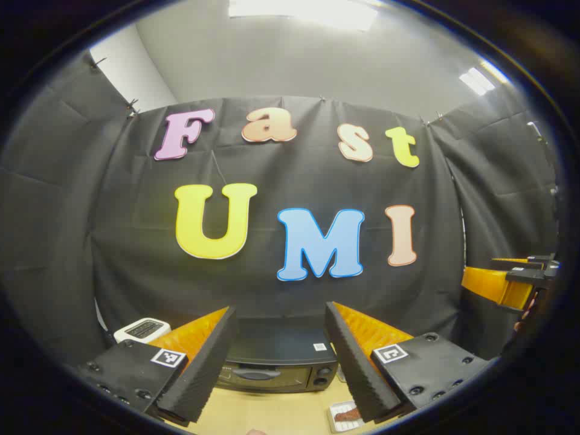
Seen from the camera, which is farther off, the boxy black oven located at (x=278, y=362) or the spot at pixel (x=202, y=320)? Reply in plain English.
The boxy black oven located at (x=278, y=362), I'd say.
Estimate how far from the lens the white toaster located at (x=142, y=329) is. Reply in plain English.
That's 400 millimetres.
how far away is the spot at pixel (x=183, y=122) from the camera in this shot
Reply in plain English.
Somewhere near 782 millimetres.
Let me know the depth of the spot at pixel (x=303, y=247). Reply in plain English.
755 millimetres.
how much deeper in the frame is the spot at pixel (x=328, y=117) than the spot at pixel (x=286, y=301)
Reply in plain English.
Close to 150 millimetres.
